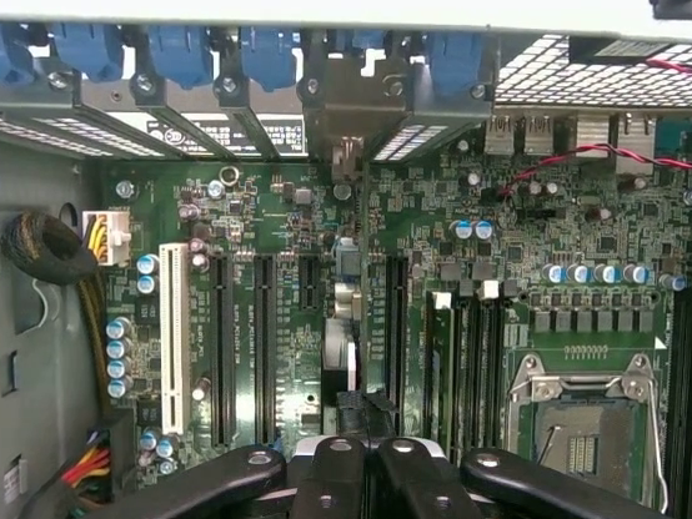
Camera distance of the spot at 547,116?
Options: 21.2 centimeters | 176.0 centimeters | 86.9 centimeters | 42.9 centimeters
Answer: 21.2 centimeters
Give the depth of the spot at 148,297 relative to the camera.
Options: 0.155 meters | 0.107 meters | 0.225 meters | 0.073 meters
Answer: 0.225 meters
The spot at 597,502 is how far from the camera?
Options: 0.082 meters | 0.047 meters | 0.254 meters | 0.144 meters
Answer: 0.082 meters
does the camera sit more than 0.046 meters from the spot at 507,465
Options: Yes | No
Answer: Yes
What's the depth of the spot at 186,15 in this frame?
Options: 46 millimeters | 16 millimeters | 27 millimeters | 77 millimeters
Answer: 77 millimeters
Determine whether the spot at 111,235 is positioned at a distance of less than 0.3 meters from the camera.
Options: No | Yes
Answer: Yes
